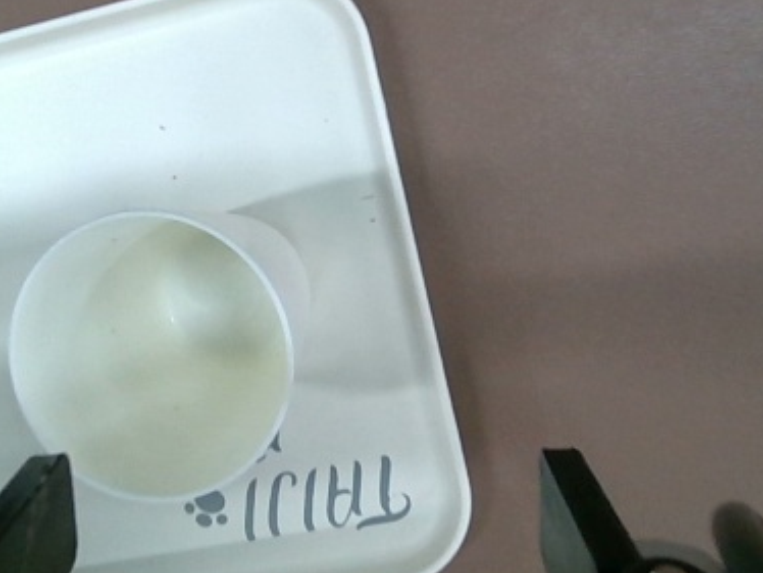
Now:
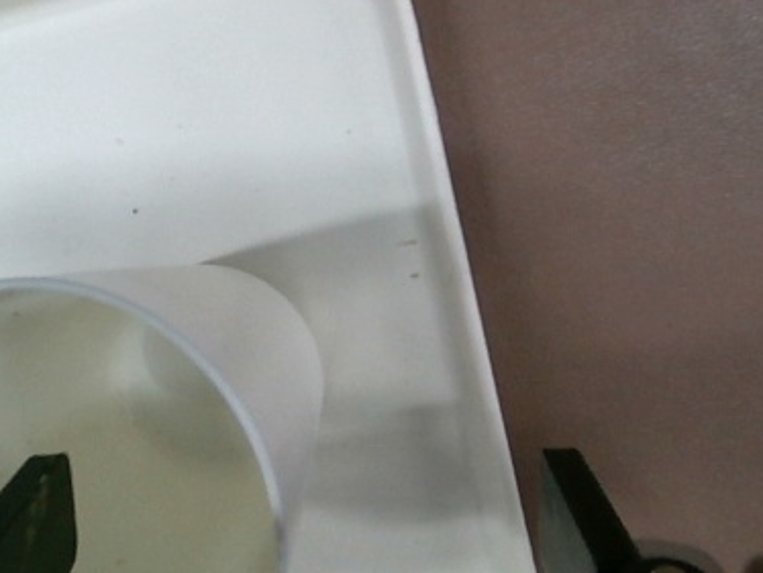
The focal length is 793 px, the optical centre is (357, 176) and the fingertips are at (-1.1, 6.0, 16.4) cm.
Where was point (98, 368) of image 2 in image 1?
[152, 285]
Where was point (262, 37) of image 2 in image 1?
[263, 55]
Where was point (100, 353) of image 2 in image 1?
[153, 276]
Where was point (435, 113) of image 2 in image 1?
[385, 108]
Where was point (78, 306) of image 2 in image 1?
[139, 244]
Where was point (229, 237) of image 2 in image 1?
[243, 194]
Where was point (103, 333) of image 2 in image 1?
[155, 262]
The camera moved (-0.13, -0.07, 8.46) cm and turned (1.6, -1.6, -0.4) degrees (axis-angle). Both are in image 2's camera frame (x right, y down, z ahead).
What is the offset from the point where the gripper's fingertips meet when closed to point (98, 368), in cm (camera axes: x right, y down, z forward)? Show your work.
Match in image 1: (152, 285)
Lens distortion: small
Without the rotation = (152, 285) rotated by (-1.6, 1.6, 0.4) degrees = (174, 305)
Shift in x = 174 - 98 = 76 px
Pixels from centre = 174 - 357 = -183 px
Depth = (focal length * move right - pixels from centre * move ahead) / shift = (793 * (-0.13) - (-183) * 8.46) / 76 = (-103.09 - (-1548.18)) / 76 = 1445.09 / 76 = 19.0 cm
Right of the camera = (x - centre x) * depth / focal length = (98 - 357) * 19.0 / 793 = -6.2 cm
Down from the camera = (y - centre y) * depth / focal length = (368 - 176) * 19.0 / 793 = 4.6 cm
Offset = (right, down, depth) - fingertips = (-6.2, 4.6, 19.0) - (-1.1, 6.0, 16.4) = (-5.1, -1.4, 2.6) cm
Between the fingers? no
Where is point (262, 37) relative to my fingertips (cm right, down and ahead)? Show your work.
Match in image 1: (263, 55)
Lens distortion: small
Without the rotation = (263, 55) rotated by (-1.6, 1.6, 0.4) degrees = (286, 77)
Shift in y = 77 - 37 = 40 px
Pixels from centre = 77 - 176 = -99 px
Depth = (focal length * move down - pixels from centre * move ahead) / shift = (793 * (-0.07) - (-99) * 8.46) / 40 = (-55.51 - (-837.54)) / 40 = 782.03 / 40 = 19.6 cm
Right of the camera = (x - centre x) * depth / focal length = (262 - 357) * 19.6 / 793 = -2.3 cm
Down from the camera = (y - centre y) * depth / focal length = (37 - 176) * 19.6 / 793 = -3.4 cm
Offset = (right, down, depth) - fingertips = (-2.3, -3.4, 19.6) - (-1.1, 6.0, 16.4) = (-1.2, -9.4, 3.2) cm
Between the fingers? no
